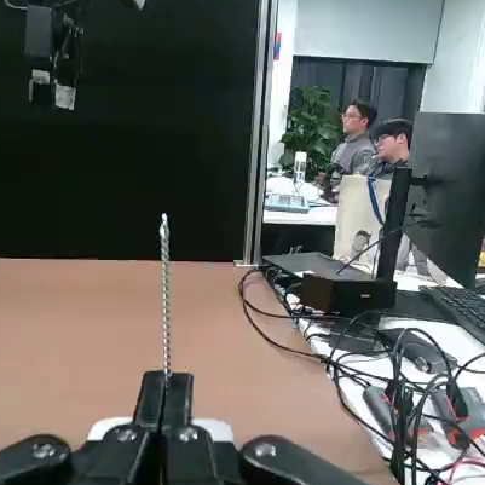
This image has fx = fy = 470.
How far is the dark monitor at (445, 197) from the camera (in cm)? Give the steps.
Physical span: about 31.0 cm
Edge pixels: (433, 262), (462, 113)
Apparent span = sqrt((462 - 433)^2 + (262 - 113)^2) = 152 px
Distance from the camera = focal length * physical span / apparent span = 470 * 31.0 / 152 = 95.9 cm
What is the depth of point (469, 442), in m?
0.617
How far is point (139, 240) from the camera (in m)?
1.321
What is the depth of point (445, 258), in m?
0.951
